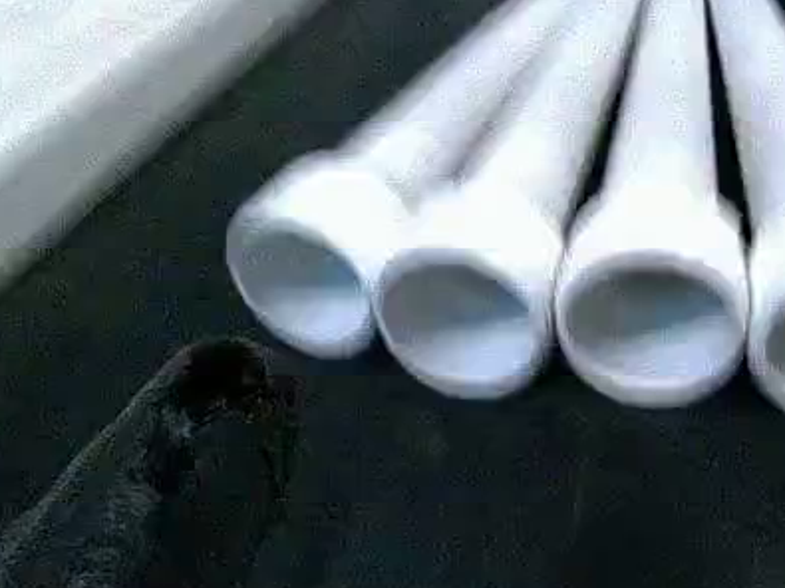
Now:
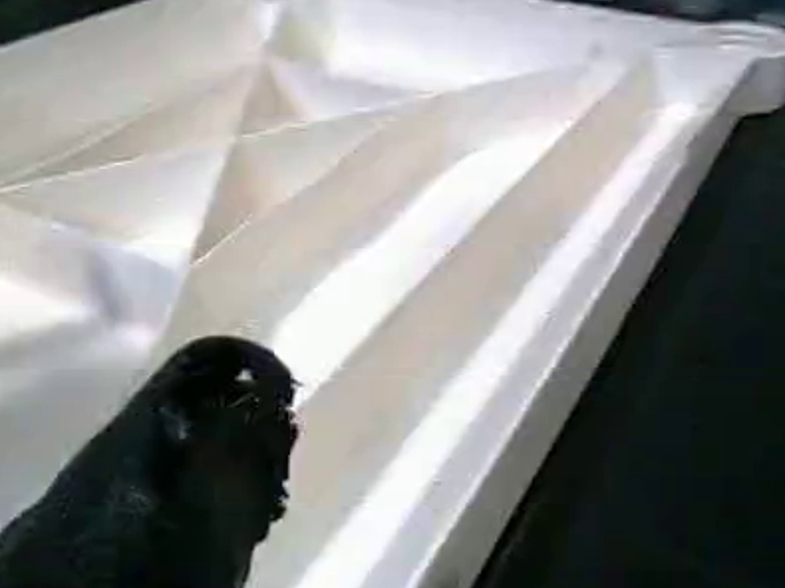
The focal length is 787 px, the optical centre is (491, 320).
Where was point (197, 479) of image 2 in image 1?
on the gripper
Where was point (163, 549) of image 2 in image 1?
on the gripper
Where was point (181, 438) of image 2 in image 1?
on the gripper
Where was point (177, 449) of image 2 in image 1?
on the gripper
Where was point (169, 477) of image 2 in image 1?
on the gripper
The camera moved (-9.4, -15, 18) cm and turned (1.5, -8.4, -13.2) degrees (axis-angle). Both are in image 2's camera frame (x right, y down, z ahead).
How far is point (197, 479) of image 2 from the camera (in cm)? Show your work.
Same point in image 1: it moves with the camera, so can't triangulate
Depth by eye ≈ 7.5 cm
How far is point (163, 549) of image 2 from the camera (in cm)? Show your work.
Same point in image 1: it moves with the camera, so can't triangulate
Depth by eye ≈ 6.8 cm
